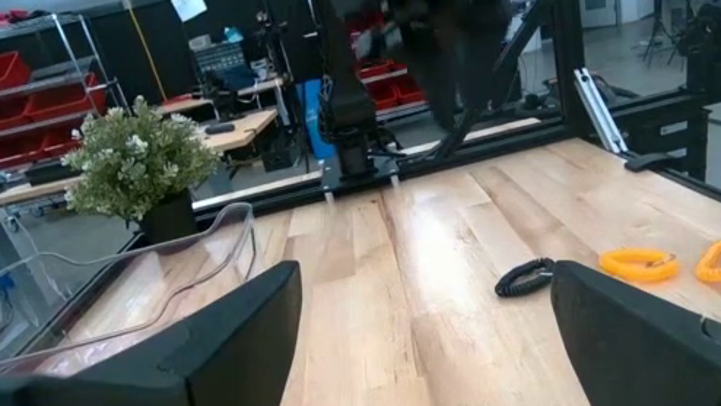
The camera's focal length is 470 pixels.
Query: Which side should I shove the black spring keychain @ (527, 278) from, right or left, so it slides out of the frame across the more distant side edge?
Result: right
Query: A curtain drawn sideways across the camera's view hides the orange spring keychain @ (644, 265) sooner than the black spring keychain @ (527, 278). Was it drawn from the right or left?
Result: right
